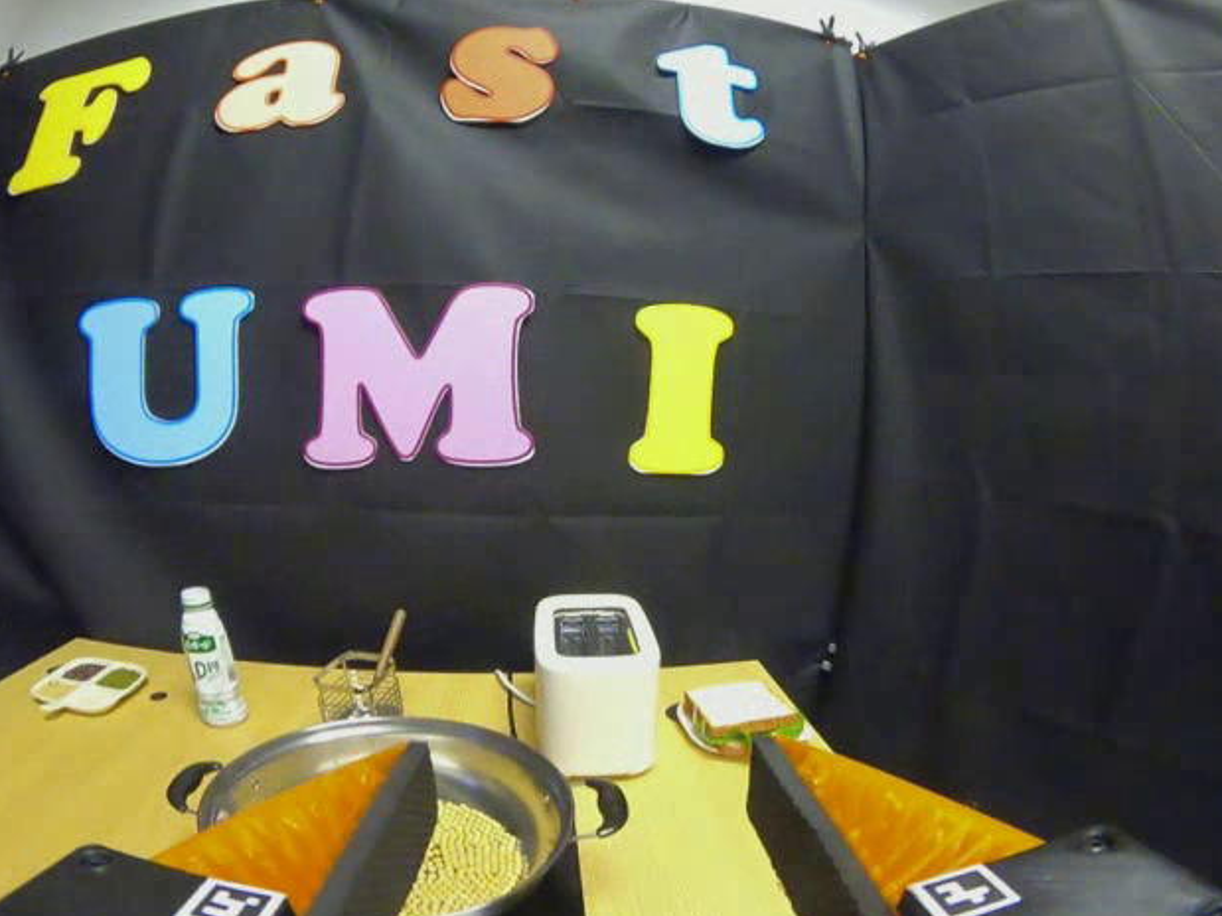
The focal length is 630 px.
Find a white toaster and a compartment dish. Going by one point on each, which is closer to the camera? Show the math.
White toaster: pixel (599, 680), depth ≈ 59.0 cm
Compartment dish: pixel (87, 686), depth ≈ 65.7 cm
Depths: 59.0 < 65.7
Closer: white toaster
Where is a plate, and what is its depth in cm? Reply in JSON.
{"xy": [695, 729], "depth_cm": 68.9}
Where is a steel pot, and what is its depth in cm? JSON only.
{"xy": [502, 772], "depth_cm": 48.2}
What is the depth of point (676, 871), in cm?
44.7
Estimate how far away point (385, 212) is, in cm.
92.7
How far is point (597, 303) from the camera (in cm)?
100.5
